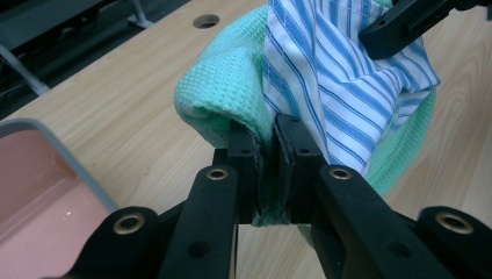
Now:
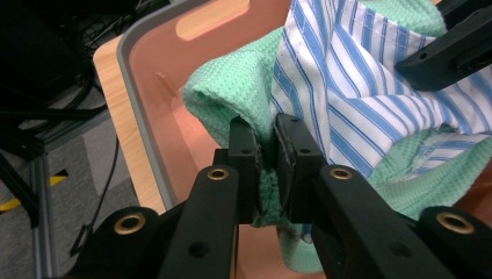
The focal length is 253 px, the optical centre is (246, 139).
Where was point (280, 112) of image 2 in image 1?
moved
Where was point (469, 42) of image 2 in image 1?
moved
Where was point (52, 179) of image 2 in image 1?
out of view
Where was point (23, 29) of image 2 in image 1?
out of view
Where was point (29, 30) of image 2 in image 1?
out of view
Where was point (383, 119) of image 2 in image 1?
moved
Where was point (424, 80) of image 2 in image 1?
moved
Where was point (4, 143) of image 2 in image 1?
out of view
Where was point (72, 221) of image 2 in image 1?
out of view
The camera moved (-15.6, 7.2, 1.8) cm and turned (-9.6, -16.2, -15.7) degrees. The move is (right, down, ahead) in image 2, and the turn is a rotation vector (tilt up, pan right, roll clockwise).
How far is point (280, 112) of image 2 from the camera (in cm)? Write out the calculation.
Match in image 1: it moved, so can't triangulate
Estimated depth ≈ 10.7 cm
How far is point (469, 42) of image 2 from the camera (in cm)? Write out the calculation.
Match in image 1: it moved, so can't triangulate
Estimated depth ≈ 9.0 cm
